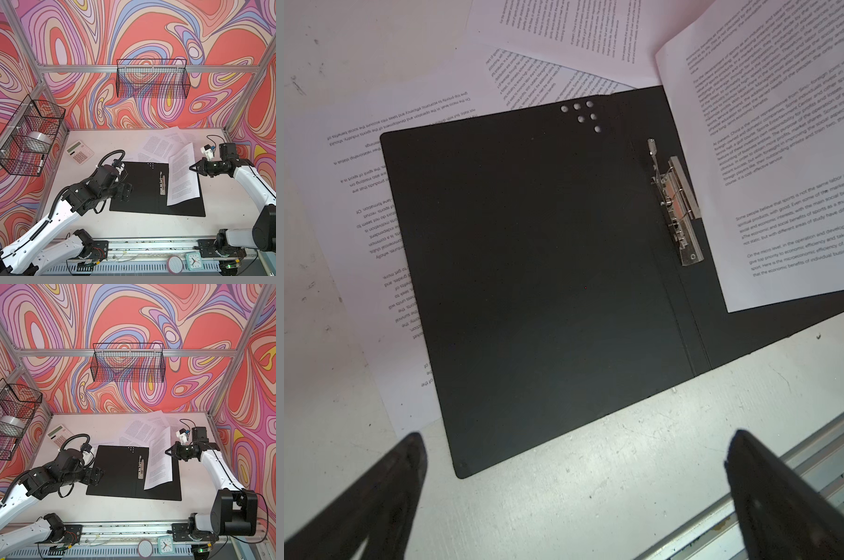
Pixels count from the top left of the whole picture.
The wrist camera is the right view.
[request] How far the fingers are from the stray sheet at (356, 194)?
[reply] Roughly 30.9 centimeters.
